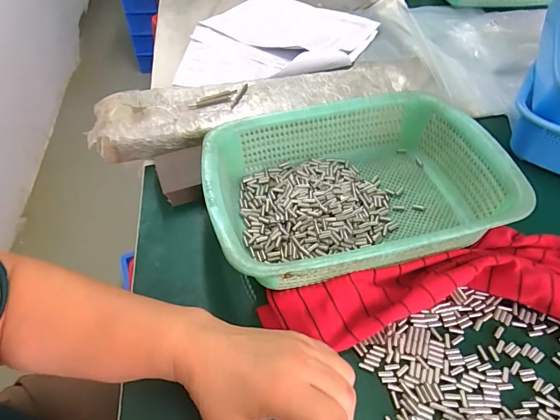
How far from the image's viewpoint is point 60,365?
311 mm

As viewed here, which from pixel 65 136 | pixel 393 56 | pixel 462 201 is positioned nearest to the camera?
pixel 462 201

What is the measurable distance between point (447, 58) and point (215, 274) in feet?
1.869

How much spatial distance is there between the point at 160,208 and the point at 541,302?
1.325 feet

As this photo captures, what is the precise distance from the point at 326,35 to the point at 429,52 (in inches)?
7.80

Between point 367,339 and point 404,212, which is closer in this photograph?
point 367,339

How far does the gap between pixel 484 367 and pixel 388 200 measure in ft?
0.654

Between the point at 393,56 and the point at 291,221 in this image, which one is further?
the point at 393,56

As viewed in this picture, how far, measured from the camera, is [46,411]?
430mm

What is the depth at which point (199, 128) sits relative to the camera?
50.0 cm

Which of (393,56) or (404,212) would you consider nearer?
(404,212)

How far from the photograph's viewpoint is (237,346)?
0.280 meters

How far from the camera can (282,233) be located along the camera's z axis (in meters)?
0.403

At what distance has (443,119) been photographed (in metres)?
0.454

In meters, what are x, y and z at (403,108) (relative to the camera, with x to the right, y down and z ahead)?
(0.153, -0.125, 0.476)

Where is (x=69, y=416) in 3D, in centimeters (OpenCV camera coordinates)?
(-23.4, 22.9, 42.8)

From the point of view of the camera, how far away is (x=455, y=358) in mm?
340

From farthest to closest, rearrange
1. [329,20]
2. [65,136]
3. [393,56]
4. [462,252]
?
[65,136], [329,20], [393,56], [462,252]

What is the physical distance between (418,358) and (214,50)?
60.7 centimetres

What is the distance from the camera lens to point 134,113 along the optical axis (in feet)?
1.628

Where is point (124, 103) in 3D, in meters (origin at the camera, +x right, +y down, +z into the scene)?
(-0.208, -0.142, 0.516)

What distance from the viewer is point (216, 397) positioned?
0.258 metres

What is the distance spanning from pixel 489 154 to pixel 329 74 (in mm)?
285
